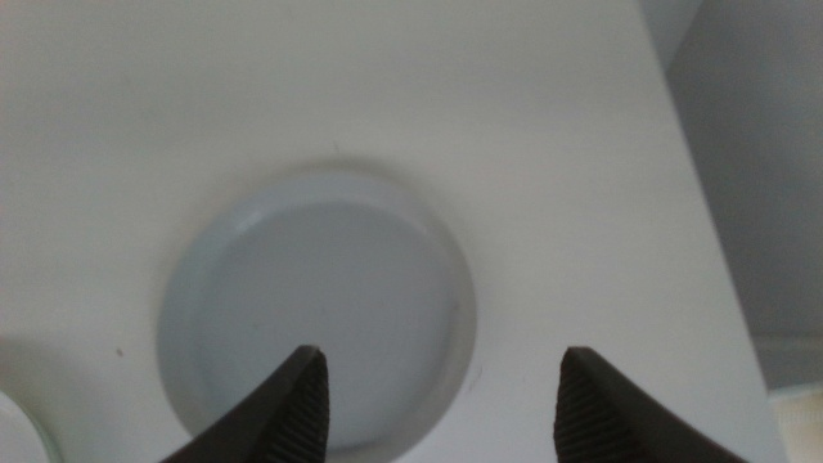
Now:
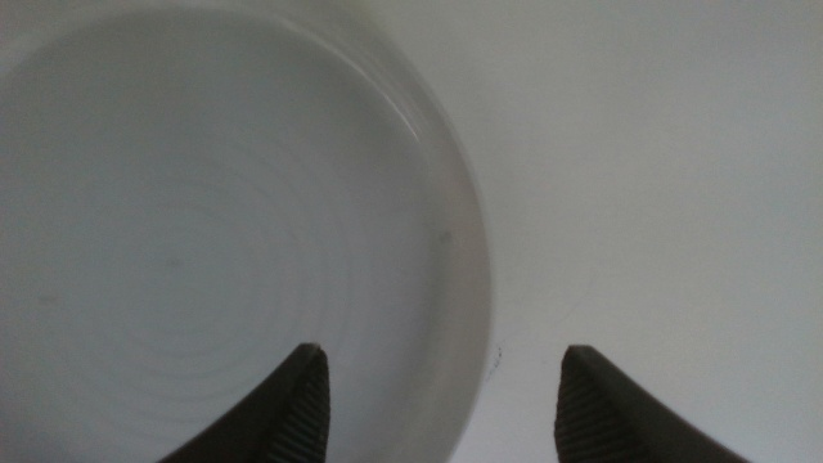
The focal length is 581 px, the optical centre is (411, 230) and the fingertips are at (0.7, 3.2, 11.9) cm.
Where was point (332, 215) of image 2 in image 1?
[402, 294]
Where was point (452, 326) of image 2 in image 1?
[456, 354]
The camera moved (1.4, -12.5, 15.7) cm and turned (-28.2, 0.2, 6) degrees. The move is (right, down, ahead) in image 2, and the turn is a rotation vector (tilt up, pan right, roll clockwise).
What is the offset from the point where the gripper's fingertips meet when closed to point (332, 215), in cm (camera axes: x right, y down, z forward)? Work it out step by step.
Same point in image 1: (402, 294)
Lens distortion: small
Corrected for the turn = (402, 294) rotated by (28.2, -0.2, -6) degrees = (390, -2)
Parallax in y = -2 - 215 = -217 px
Pixels from centre = -2 - 230 = -232 px
Depth = (focal length × move down - pixels from centre × move ahead) / parallax = (581 × (-12.5) - (-232) × 15.7) / (-217) = (-7262.5 - (-3642.4)) / (-217) = -3620.1 / (-217) = 16.7 cm
Right of the camera = (x - centre x) × depth / focal length = (332 - 411) × 16.7 / 581 = -2.3 cm
Down from the camera = (y - centre y) × depth / focal length = (215 - 230) × 16.7 / 581 = -0.4 cm
From the fingertips = (right, down, depth) - fingertips = (-2.3, -0.4, 16.7) - (0.7, 3.2, 11.9) = (-3.0, -3.6, 4.8) cm
Between the fingers? no
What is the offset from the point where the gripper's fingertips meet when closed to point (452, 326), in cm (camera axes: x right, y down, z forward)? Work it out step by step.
Same point in image 1: (456, 354)
Lens distortion: small
Corrected for the turn = (456, 354) rotated by (28.2, -0.2, -6) degrees = (452, 57)
Parallax in y = 57 - 326 = -269 px
Pixels from centre = 57 - 230 = -173 px
Depth = (focal length × move down - pixels from centre × move ahead) / parallax = (581 × (-12.5) - (-173) × 15.7) / (-269) = (-7262.5 - (-2716.1)) / (-269) = -4546.4 / (-269) = 16.9 cm
Right of the camera = (x - centre x) × depth / focal length = (452 - 411) × 16.9 / 581 = 1.2 cm
Down from the camera = (y - centre y) × depth / focal length = (326 - 230) × 16.9 / 581 = 2.8 cm
From the fingertips = (right, down, depth) - fingertips = (1.2, 2.8, 16.9) - (0.7, 3.2, 11.9) = (0.5, -0.4, 5.0) cm
Between the fingers? no
